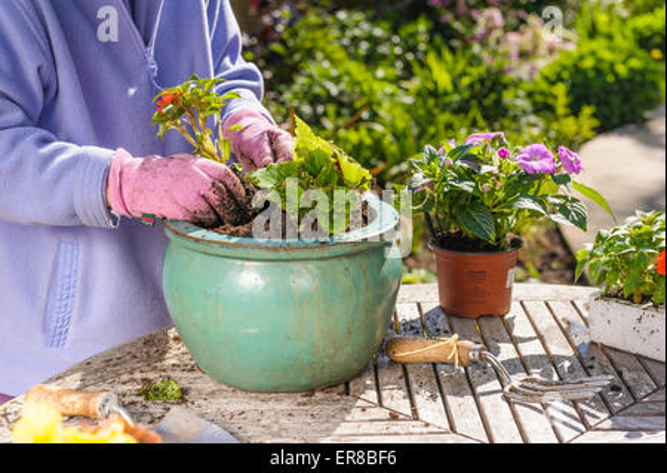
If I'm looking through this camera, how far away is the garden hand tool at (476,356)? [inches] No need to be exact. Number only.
61

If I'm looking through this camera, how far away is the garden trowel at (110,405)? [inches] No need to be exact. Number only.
57

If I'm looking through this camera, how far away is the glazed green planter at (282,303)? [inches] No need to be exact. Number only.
56

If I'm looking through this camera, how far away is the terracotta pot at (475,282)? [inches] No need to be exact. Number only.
69

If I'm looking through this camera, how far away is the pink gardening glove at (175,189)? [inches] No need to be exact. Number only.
57

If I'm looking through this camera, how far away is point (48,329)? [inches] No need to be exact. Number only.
65

